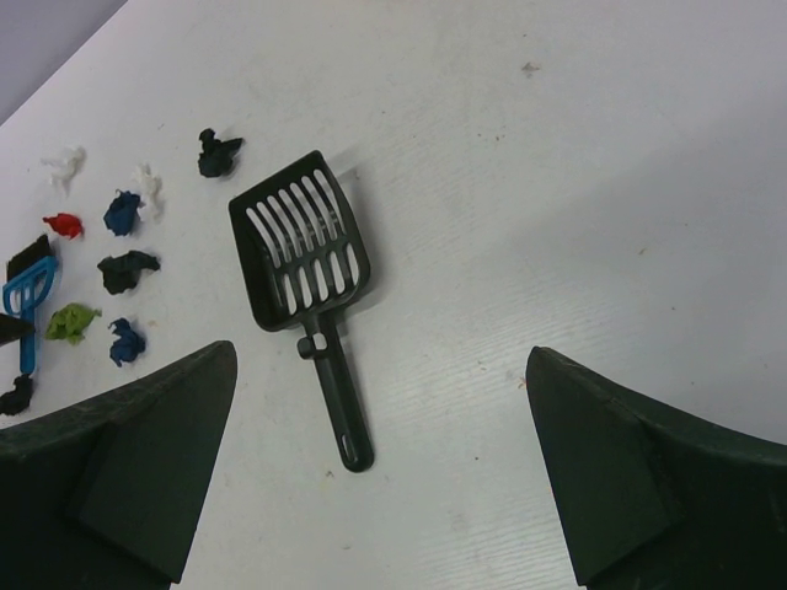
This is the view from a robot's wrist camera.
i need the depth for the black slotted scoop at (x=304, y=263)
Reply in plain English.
About 381 mm from the camera.
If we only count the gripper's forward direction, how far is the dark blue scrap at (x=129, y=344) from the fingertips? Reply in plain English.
173 mm ahead.
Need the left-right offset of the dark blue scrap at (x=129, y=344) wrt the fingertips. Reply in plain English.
Should be 242 mm left.
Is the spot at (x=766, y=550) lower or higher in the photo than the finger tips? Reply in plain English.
In the photo, the spot at (x=766, y=550) appears lower than the finger tips.
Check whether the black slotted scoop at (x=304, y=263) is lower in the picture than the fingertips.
No.
